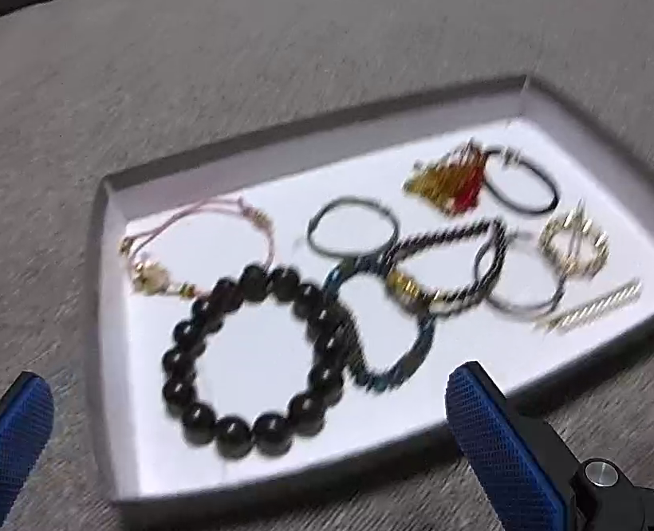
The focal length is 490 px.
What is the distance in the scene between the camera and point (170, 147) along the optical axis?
1.068 ft

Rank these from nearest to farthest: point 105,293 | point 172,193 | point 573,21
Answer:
point 105,293 → point 172,193 → point 573,21

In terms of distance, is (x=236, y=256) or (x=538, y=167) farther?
(x=538, y=167)

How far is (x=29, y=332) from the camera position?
22.0 centimetres

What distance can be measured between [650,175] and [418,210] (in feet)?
0.461

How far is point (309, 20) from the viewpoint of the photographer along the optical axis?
18.35 inches

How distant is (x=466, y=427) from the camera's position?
0.106 m

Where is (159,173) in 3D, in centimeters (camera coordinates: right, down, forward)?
(-9.4, -5.2, 26.3)

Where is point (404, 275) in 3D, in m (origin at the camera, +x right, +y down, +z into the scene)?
(0.036, 0.005, 0.226)

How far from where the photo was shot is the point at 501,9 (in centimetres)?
48.3

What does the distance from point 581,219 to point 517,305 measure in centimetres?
7.8

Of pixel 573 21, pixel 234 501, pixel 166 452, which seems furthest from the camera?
pixel 573 21

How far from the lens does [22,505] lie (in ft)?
0.501

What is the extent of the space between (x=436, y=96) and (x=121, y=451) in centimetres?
26.4

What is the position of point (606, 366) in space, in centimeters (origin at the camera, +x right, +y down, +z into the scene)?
(12.5, 4.5, 19.0)

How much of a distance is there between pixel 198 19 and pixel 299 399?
1.550 ft

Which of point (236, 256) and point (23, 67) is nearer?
point (236, 256)

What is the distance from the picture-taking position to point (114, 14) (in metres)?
0.533

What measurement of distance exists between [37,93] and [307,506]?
44.4cm

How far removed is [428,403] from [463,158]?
141mm

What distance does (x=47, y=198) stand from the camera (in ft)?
0.956

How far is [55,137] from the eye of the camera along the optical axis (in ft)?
1.127

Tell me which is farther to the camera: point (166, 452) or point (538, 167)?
point (538, 167)
